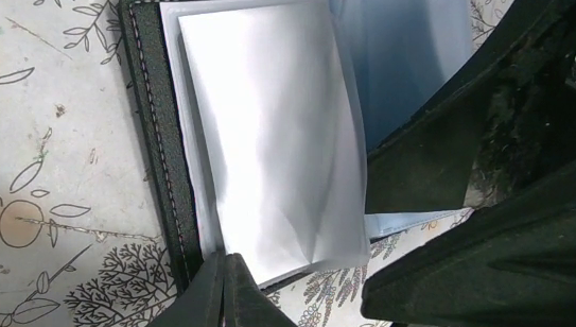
Question: So how far is the point at (x=74, y=300) from the point at (x=94, y=101) (metres)? Leave out the unit.
Answer: 0.057

Question: depth from camera for the point at (x=94, y=101)
(in metres) Leave out the unit.
Answer: 0.125

Question: How far does the point at (x=367, y=323) lie from the point of view of this shot (metres)? Leave out the unit.
Answer: 0.201

Question: What's the spatial distance between the point at (x=412, y=54) and the point at (x=140, y=160) (metres)? Leave out the unit.
Answer: 0.123

Question: Tell me the distance between the camera and the point at (x=140, y=160). (in metres) Leave out the unit.
Answer: 0.134

